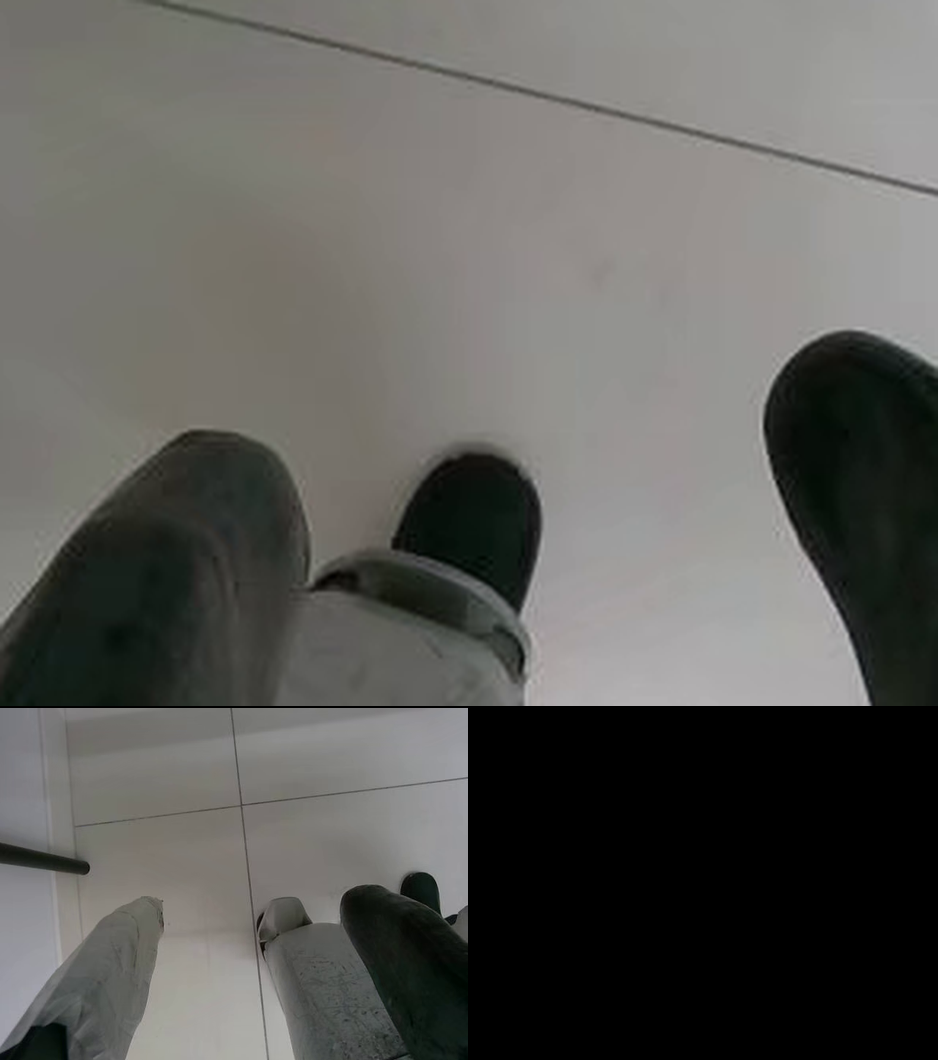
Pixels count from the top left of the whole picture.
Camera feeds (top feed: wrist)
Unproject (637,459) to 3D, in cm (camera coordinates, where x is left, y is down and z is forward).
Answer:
(-8.0, 5.1, 61.3)

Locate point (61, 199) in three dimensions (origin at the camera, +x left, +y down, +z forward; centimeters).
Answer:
(19.7, -7.5, 62.2)

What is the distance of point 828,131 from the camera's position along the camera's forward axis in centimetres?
62.5

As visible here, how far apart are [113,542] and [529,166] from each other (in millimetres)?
558

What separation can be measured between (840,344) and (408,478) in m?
0.518

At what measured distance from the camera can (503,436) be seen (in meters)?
0.613

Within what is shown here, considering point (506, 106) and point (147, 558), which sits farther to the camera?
point (506, 106)

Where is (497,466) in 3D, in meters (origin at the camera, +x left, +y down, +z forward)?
(-0.013, 0.053, 0.602)

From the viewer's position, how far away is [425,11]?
628mm

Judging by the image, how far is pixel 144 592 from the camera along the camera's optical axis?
0.072m

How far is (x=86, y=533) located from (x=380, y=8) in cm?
57.7

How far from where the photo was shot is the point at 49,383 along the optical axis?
617 millimetres

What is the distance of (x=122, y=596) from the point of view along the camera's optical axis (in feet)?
0.233

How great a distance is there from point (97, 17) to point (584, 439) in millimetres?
313

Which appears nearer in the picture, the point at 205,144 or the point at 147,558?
the point at 147,558

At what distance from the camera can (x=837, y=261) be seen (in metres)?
0.622

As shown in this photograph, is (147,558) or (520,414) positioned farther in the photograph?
(520,414)

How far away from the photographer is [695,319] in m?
0.619

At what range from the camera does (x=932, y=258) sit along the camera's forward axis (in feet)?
2.045

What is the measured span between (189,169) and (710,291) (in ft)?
0.844

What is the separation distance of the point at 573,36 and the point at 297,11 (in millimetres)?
134
